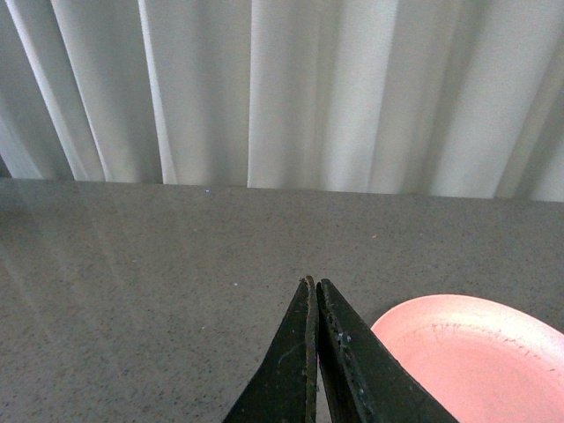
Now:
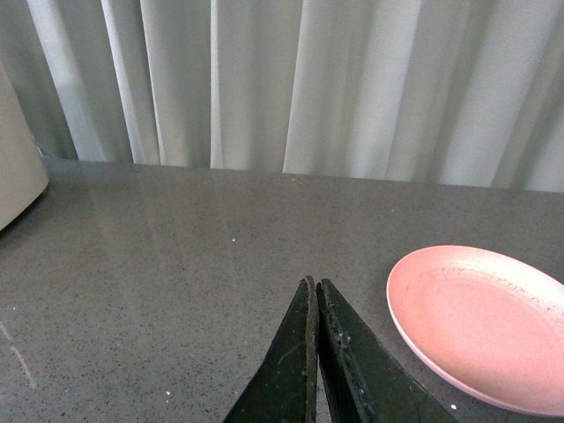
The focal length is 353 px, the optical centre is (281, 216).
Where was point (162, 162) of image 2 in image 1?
[107, 178]
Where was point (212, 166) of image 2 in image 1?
[165, 182]
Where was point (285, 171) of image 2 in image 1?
[249, 185]
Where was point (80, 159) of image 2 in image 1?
[13, 176]
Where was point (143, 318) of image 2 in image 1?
out of view
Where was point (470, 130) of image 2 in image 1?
[467, 133]
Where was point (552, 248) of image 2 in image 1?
out of view
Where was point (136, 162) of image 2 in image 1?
[77, 179]
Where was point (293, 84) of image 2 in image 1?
[249, 83]
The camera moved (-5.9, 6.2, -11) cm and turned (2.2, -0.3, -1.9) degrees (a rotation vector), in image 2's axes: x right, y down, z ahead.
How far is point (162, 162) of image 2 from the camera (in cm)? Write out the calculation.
In image 1: (107, 178)
Lens distortion: small
Corrected for the turn = (107, 178) rotated by (-2.2, 0.3, 1.9) degrees = (111, 186)
Shift in x = 111 − 162 = -51 px
Pixels from centre = 111 − 281 = -170 px
Depth = (focal length × move right − pixels from centre × move ahead) / shift = (353 × (-5.9) − (-170) × (-11)) / (-51) = (-2082.7 − 1870) / (-51) = -3952.7 / (-51) = 77.5 cm
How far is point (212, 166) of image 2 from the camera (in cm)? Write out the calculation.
In image 1: (165, 182)
Lens distortion: small
Corrected for the turn = (165, 182) rotated by (-2.2, 0.3, 1.9) degrees = (168, 192)
Shift in x = 168 − 212 = -44 px
Pixels from centre = 168 − 281 = -113 px
Depth = (focal length × move right − pixels from centre × move ahead) / shift = (353 × (-5.9) − (-113) × (-11)) / (-44) = (-2082.7 − 1243) / (-44) = -3325.7 / (-44) = 75.6 cm
